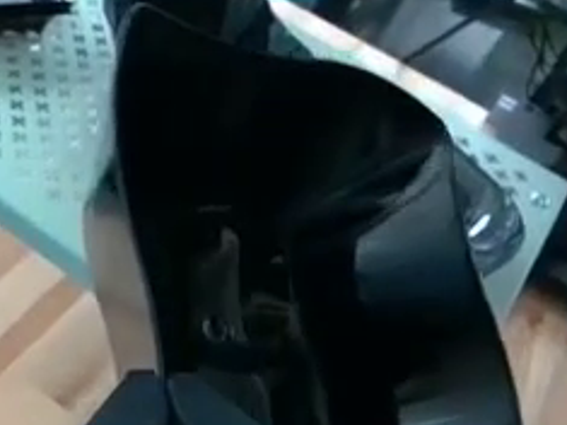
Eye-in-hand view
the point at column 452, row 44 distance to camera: 272.7 cm.
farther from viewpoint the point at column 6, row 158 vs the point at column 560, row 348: The point at column 560, row 348.
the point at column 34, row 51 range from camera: 36.5 cm.
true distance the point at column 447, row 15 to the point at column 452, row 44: 15.9 cm.
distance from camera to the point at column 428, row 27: 274.5 cm.
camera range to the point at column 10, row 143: 31.5 cm.
